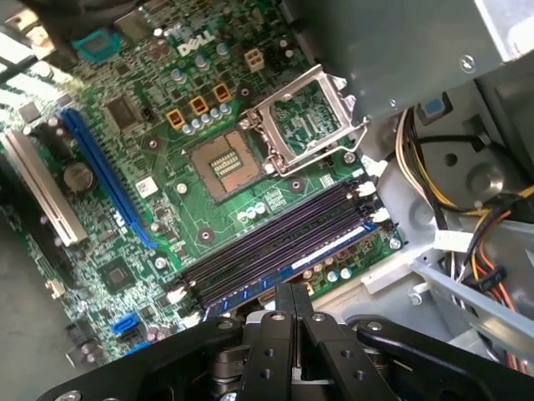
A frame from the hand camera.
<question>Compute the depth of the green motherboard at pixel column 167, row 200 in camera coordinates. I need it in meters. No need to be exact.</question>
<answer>about 0.24 meters</answer>
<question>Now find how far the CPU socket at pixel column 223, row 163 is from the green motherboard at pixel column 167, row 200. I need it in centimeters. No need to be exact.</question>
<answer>about 5 centimeters</answer>
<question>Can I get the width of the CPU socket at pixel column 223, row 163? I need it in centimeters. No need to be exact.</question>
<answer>about 4 centimeters</answer>
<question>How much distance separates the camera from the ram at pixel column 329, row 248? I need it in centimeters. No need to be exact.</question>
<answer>about 22 centimeters</answer>
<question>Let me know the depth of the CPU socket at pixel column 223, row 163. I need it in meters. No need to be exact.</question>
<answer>about 0.24 meters</answer>
